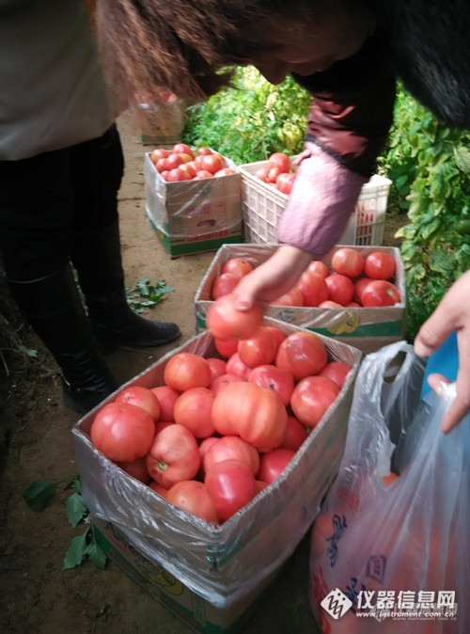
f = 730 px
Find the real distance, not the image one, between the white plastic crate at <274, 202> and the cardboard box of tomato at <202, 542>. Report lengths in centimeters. 110.4
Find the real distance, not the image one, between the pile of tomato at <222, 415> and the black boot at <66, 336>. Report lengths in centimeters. 38.3
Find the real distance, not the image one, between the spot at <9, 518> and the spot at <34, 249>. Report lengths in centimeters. 47.2
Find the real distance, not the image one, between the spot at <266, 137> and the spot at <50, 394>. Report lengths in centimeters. 130.9
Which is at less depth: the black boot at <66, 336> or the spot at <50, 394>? black boot at <66, 336>
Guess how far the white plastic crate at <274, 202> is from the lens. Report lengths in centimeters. 187.0
